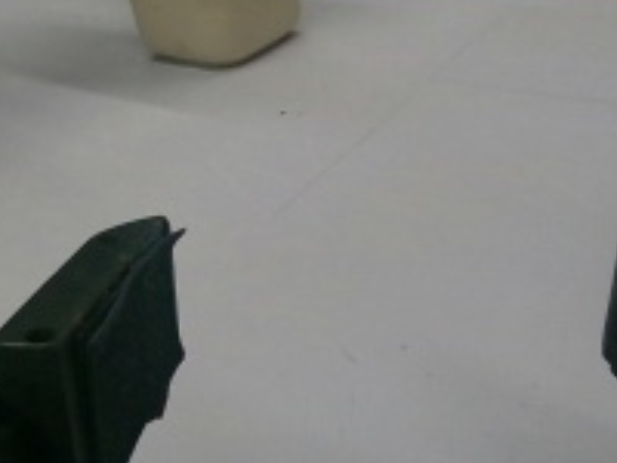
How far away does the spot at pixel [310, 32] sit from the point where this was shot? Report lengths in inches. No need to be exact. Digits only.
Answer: 16
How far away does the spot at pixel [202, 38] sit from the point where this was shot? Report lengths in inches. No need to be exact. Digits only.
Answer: 15
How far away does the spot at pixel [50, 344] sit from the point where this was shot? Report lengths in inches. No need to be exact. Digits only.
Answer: 3
